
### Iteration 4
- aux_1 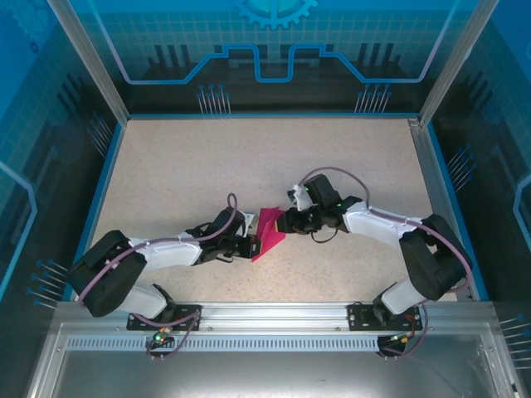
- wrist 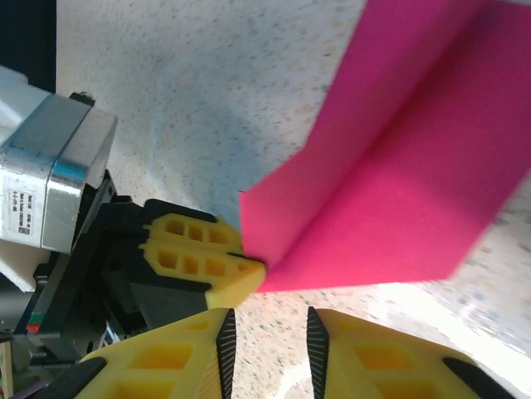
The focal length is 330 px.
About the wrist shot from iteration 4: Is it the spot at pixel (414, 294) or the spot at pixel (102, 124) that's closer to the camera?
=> spot at pixel (102, 124)

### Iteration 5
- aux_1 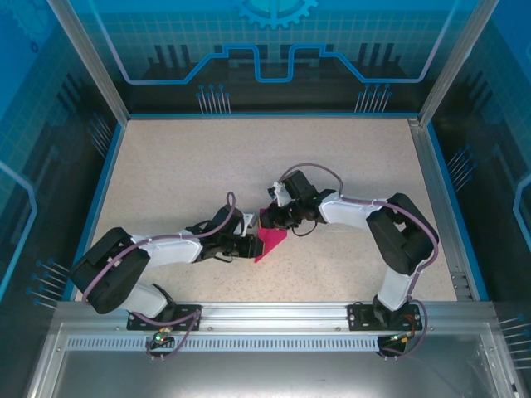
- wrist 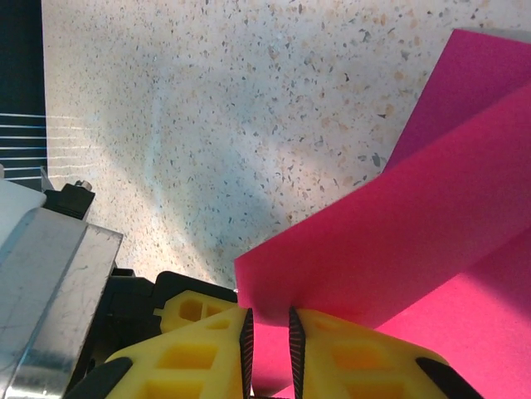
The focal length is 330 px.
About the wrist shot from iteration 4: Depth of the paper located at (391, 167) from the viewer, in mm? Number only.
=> 145
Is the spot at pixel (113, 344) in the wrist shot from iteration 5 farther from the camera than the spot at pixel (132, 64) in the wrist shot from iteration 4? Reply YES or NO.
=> NO.

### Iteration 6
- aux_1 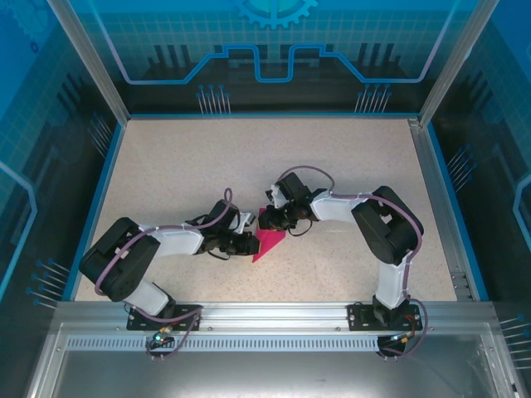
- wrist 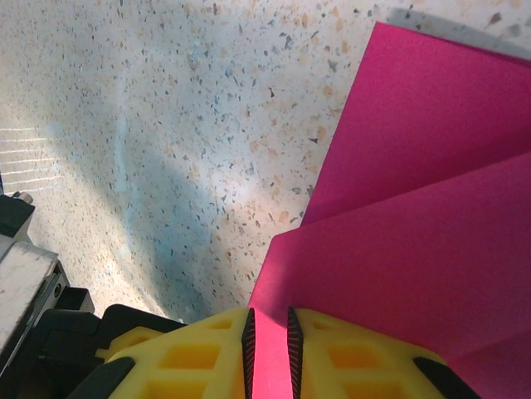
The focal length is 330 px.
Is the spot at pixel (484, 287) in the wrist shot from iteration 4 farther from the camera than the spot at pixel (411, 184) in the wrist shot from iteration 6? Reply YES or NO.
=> YES.
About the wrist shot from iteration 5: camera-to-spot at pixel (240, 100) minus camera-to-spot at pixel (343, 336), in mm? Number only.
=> 100
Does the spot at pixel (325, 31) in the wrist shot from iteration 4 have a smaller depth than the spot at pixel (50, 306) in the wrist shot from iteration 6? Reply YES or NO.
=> NO.
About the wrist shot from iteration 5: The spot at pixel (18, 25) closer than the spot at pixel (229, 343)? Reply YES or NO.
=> NO.
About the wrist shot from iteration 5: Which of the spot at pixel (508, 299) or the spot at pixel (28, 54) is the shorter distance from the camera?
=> spot at pixel (508, 299)
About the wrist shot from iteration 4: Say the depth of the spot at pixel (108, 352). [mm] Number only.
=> 65
